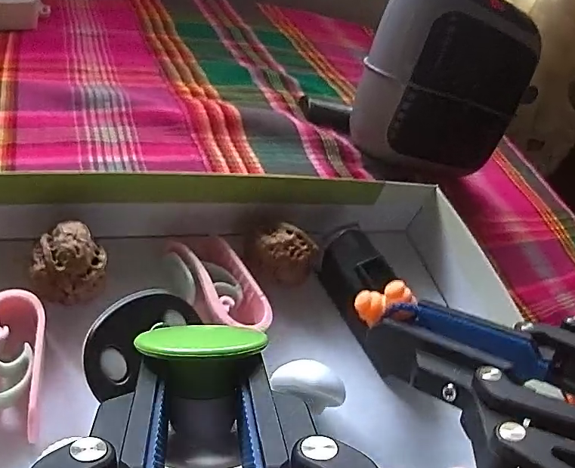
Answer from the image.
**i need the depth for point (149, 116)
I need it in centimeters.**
24.6 centimeters

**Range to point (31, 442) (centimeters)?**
10.7 centimeters

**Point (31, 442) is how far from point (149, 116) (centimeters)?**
18.7 centimeters

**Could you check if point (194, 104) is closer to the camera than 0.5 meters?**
yep

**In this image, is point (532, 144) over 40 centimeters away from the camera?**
yep

